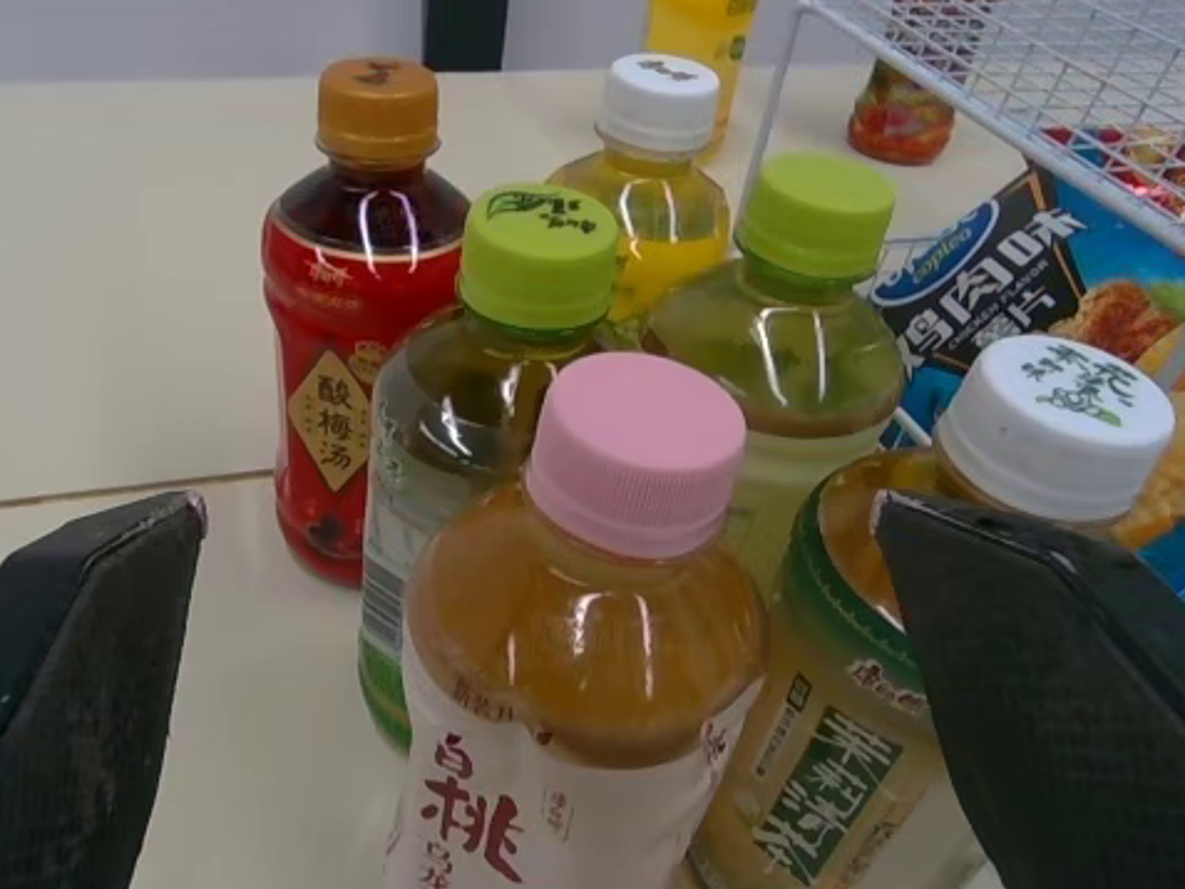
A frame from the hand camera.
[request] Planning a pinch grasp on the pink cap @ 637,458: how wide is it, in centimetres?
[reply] 2.9 centimetres.
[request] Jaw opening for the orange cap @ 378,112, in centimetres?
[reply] 2.8 centimetres.
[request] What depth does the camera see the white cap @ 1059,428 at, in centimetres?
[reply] 14.4 centimetres.
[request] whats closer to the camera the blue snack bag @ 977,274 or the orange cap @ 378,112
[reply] The orange cap.
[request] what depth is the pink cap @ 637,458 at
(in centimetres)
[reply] 13.4 centimetres.
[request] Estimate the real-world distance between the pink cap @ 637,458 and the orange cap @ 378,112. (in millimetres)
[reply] 132 millimetres.
